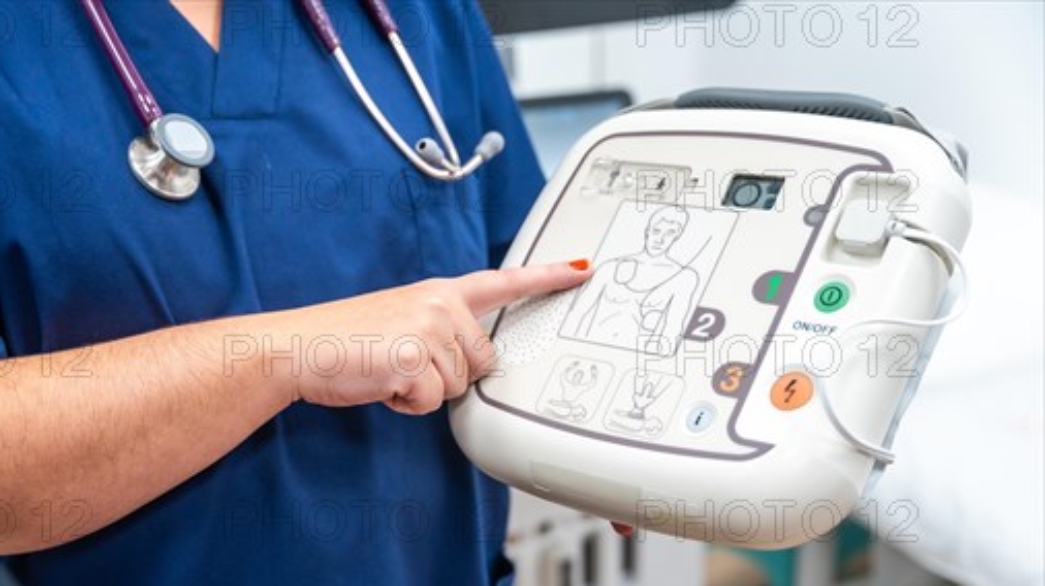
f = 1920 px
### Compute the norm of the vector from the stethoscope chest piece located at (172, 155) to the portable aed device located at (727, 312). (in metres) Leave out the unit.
0.321

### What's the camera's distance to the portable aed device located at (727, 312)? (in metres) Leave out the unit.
1.064

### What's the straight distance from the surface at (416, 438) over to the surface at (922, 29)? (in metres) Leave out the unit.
0.418

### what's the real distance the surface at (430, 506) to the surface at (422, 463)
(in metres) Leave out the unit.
0.028

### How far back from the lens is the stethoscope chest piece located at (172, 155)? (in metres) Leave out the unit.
1.073

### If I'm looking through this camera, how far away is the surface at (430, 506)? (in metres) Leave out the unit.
1.196

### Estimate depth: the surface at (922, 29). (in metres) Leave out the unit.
1.230

